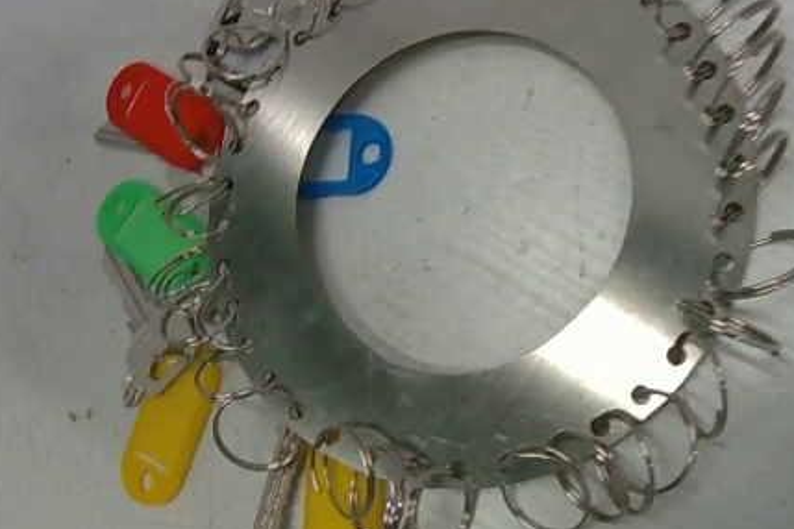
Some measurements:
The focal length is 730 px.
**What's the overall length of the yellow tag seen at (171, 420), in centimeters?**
About 4.3 centimeters.

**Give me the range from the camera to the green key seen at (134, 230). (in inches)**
About 8.3 inches.

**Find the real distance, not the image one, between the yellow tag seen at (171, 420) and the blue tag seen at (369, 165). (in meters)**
About 0.089 meters.

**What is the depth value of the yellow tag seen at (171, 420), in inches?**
About 7.9 inches.

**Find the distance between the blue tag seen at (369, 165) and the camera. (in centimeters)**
About 18.7 centimeters.

